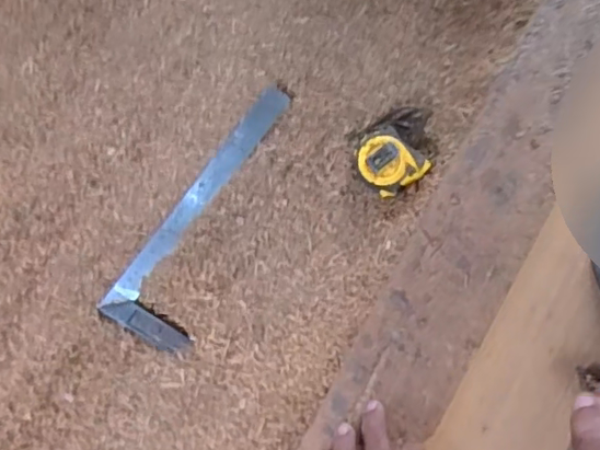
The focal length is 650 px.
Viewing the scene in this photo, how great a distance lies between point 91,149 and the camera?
74.0cm

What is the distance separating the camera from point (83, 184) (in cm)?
73.6

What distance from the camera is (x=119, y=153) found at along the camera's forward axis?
29.06 inches

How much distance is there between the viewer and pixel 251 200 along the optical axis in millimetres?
715

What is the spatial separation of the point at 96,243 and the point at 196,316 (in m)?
0.132

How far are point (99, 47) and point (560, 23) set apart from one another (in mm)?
500

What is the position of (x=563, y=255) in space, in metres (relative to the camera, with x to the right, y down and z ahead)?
(0.201, 0.024, 0.477)

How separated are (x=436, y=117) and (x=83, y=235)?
0.402 metres

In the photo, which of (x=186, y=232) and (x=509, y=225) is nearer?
(x=509, y=225)

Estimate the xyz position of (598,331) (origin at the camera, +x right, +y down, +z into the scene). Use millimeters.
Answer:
(221, 79, 461)

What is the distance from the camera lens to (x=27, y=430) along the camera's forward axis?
72.6 cm

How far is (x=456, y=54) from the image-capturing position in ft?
2.252

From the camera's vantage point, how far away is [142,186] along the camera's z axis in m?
0.725

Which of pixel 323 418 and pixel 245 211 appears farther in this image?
pixel 245 211

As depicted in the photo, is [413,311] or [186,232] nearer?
[413,311]

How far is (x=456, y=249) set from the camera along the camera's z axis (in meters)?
0.535

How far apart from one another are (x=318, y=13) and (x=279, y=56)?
6.8 cm

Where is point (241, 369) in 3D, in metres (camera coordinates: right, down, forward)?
(-0.063, 0.159, 0.730)

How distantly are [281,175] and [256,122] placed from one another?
64mm

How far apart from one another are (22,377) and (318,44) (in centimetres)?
47.2

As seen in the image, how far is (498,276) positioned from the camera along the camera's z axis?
0.523 meters

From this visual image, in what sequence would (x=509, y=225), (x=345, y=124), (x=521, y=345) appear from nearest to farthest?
(x=521, y=345)
(x=509, y=225)
(x=345, y=124)

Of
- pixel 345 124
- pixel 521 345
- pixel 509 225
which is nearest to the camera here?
pixel 521 345
